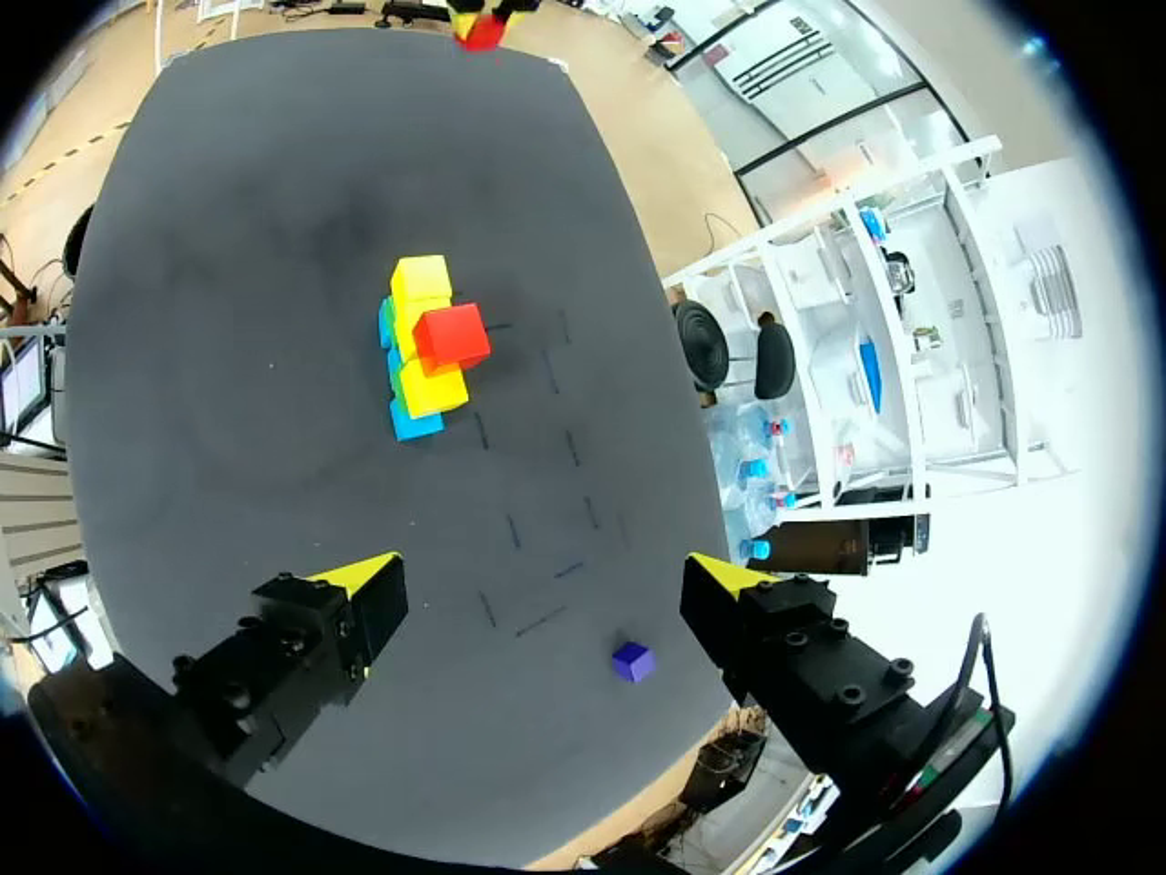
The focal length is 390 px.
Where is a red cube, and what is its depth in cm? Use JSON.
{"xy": [450, 338], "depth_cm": 18.8}
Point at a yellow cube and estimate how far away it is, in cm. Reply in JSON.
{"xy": [439, 392], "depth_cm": 21.2}
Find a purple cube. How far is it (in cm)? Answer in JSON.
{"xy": [633, 660], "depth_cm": 33.5}
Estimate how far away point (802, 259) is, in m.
1.115
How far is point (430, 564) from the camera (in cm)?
27.5
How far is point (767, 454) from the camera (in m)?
1.216
